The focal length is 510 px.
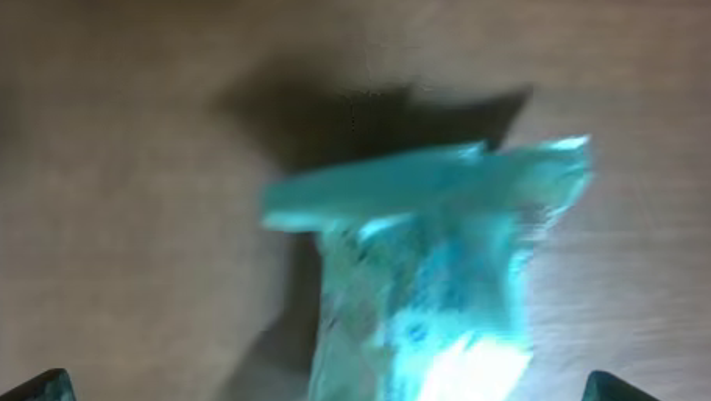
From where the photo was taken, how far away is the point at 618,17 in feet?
0.495

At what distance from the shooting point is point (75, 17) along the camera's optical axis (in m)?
0.119

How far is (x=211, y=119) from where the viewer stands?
134 millimetres

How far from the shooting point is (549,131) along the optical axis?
158 mm

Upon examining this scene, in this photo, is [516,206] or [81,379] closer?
[516,206]

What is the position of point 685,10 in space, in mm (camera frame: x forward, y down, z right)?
(155, -56, 97)

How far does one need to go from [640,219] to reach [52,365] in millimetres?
195

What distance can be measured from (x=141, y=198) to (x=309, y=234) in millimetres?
49

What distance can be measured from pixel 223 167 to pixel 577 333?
139 mm

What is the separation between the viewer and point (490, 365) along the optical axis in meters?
0.112

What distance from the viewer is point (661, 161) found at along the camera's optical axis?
0.561 ft

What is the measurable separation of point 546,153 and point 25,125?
135 mm

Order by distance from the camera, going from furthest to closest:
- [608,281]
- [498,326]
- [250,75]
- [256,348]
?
[608,281] → [256,348] → [250,75] → [498,326]

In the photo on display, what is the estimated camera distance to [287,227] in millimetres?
113

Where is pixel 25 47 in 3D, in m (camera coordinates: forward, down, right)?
(0.118, -0.037, -0.080)

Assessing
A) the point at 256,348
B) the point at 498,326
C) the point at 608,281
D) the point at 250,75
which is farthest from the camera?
the point at 608,281

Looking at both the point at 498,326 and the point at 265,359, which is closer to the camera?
the point at 498,326

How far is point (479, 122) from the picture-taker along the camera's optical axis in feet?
0.498

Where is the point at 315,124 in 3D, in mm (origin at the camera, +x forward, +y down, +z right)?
(141, -21, -11)

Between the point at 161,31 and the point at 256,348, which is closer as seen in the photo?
the point at 161,31

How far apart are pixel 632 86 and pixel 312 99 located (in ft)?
0.325

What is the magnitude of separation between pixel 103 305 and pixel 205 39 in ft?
0.266

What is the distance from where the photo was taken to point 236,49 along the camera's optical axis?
130 millimetres
